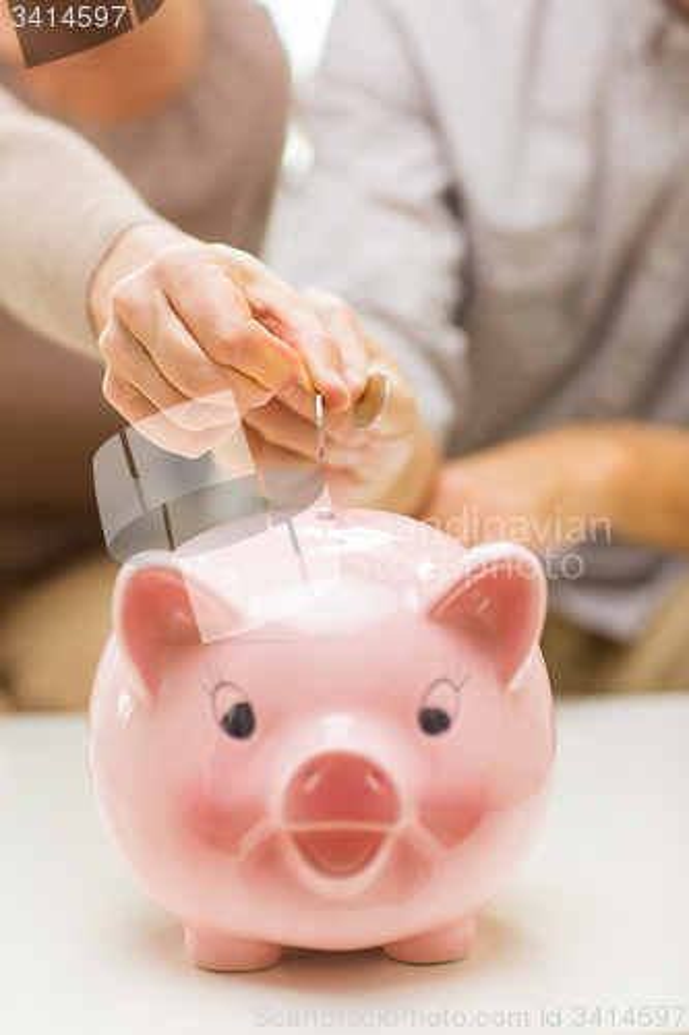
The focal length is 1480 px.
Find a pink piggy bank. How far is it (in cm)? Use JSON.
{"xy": [323, 733], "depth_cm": 48.9}
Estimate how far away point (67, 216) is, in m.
0.613
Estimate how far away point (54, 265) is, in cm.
62.3
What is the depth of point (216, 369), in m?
0.518
